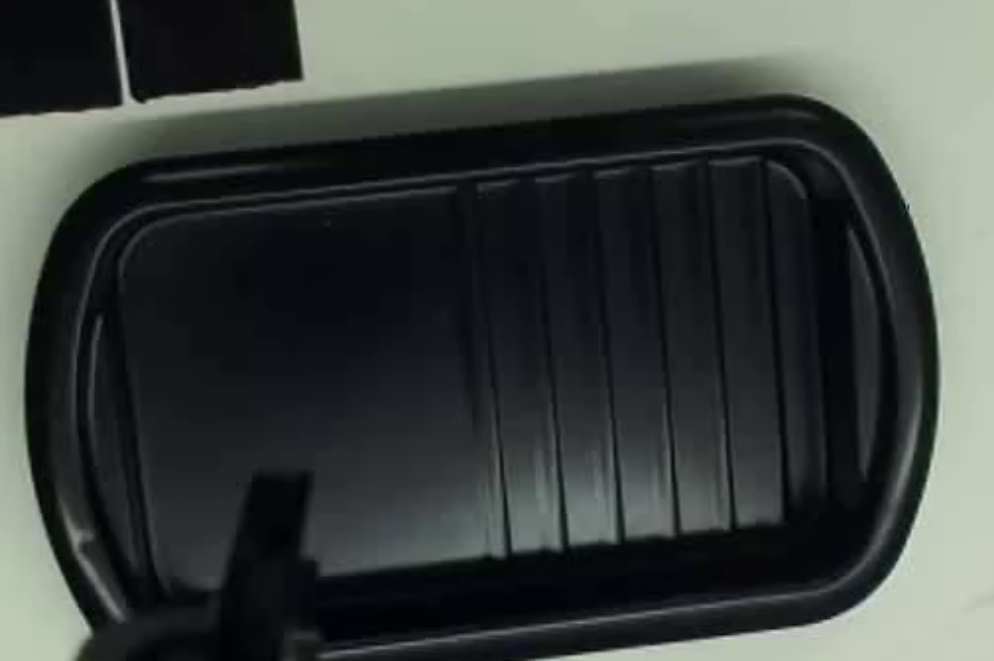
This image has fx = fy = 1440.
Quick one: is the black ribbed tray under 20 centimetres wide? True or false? True.
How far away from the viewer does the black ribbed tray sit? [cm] ~43 centimetres.
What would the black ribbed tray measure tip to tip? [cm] ~27 centimetres.
